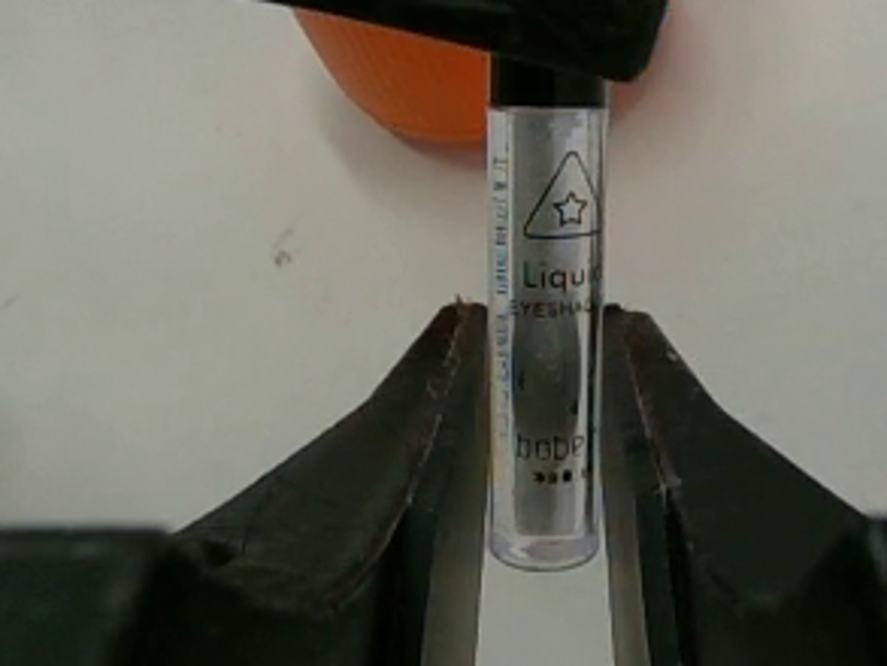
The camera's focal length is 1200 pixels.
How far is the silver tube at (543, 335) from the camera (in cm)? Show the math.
Real span: about 5.5 cm
Endpoints: (538, 567), (548, 110)
Span in the image = sqrt((548 - 538)^2 + (567 - 110)^2) = 457 px
Depth = focal length * real span / span in the image = 1200 * 5.5 / 457 = 14.4 cm
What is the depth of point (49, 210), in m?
0.503
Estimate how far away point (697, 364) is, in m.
0.386
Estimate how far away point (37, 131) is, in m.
0.538
